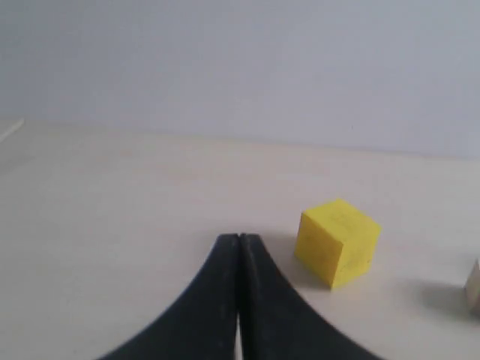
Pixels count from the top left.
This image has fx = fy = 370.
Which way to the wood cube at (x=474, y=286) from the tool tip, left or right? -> right
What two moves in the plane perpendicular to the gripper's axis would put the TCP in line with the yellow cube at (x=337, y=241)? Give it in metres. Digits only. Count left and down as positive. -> (-0.096, 0.129)
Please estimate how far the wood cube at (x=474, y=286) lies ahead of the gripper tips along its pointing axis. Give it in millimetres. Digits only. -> 210
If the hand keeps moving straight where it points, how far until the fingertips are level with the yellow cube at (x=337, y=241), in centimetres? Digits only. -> 21.6
